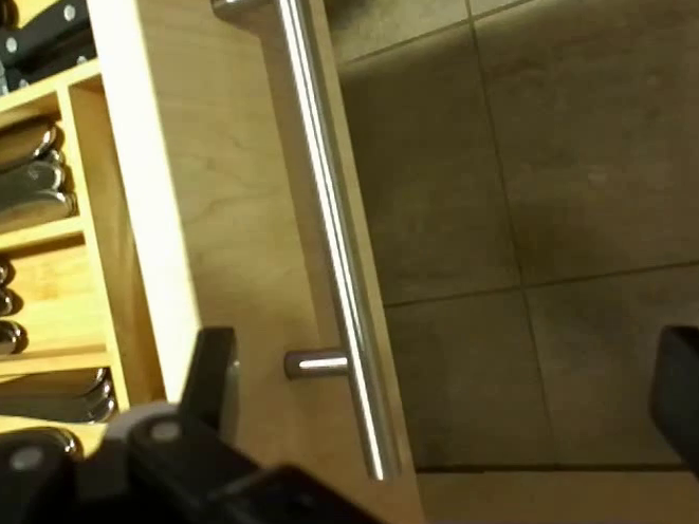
**What is the range offset of point (456,185) behind point (17,362)?**
67.7 cm

**Q: distance between point (482,262) and point (426,172)?**
14.5 cm

**what depth is point (381,78) at**
109.0 cm

**Give the depth of point (482,262) relative to the camera.**
104.9 cm

**I'd like to know which is nearer the camera: point (169,266) or point (426,172).**
point (169,266)

